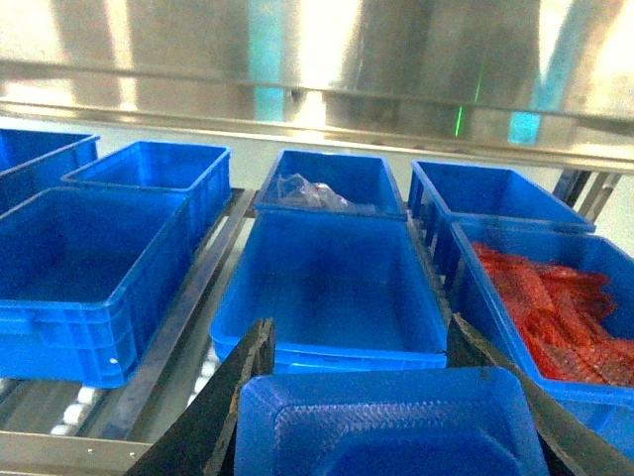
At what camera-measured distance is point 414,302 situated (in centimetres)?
69.5

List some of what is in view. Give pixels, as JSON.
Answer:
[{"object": "blue bin", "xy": [332, 288]}]

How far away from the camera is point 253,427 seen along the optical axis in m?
0.069

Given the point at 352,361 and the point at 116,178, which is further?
the point at 116,178

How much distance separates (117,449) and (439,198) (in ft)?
2.692

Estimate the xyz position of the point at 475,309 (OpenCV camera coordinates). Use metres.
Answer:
(0.268, 0.111, 0.721)

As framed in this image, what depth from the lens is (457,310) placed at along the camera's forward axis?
838mm

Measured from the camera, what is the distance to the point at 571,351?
0.659 metres

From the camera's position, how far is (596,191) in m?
1.105

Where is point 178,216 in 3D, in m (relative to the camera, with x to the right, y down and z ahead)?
(-0.306, -0.067, 0.836)

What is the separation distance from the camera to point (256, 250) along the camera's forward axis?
2.494 feet

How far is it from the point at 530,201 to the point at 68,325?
3.796 ft

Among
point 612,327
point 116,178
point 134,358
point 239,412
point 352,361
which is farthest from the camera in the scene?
point 116,178

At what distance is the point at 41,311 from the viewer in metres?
0.533

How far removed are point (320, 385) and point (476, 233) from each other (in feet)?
2.934

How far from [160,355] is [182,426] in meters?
0.663

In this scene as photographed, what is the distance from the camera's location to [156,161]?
128.1cm

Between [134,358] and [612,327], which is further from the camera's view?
[612,327]
